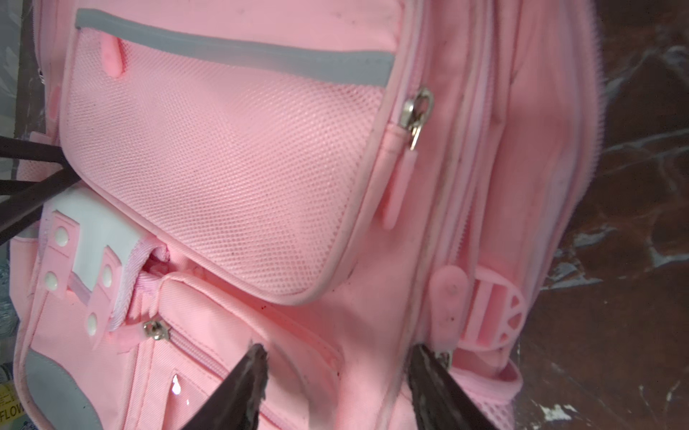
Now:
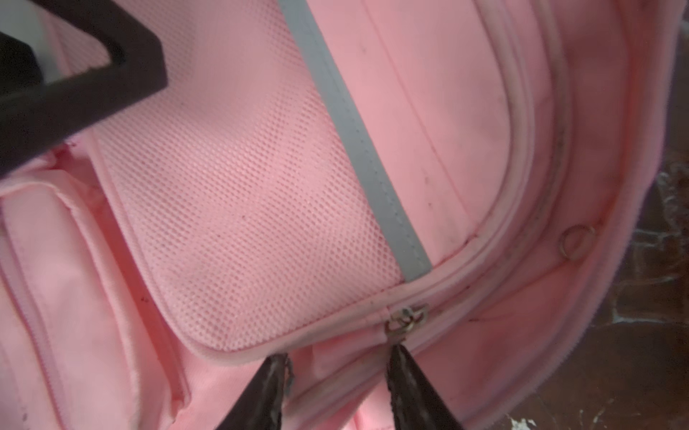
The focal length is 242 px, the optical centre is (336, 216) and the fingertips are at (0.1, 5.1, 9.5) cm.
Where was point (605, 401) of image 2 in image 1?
[679, 370]
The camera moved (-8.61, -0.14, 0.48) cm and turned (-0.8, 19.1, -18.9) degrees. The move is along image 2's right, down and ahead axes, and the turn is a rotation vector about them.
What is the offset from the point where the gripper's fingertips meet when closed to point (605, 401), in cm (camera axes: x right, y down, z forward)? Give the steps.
Same point in image 1: (679, 370)
Lens distortion: small
With the camera's turn undone = (679, 370) rotated by (0.8, -19.1, 18.9) degrees = (466, 388)
Shift in x = 466 − 605 = -139 px
Pixels from centre = 466 − 336 = 130 px
Depth = (focal length × move right − pixels from centre × move ahead) ÷ shift = (242 × (-8.61) − 130 × 0.48) ÷ (-139) = (-2083.62 − 62.4) ÷ (-139) = -2146.02 ÷ (-139) = 15.4 cm
Right of the camera ≈ 17.2 cm
Down from the camera ≈ 11.0 cm
Offset = (right, down, depth) − fingertips = (17.2, 11.0, 15.4) − (0.1, 5.1, 9.5) = (17.1, 5.9, 5.9) cm
Between the fingers? no
